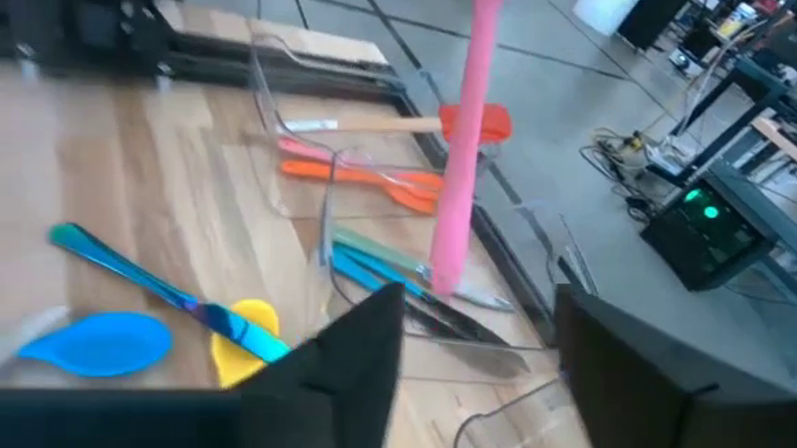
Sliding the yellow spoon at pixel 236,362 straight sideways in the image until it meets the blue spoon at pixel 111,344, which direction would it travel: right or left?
Left.

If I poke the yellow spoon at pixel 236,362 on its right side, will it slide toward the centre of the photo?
No.

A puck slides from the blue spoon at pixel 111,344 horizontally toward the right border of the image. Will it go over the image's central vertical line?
Yes.

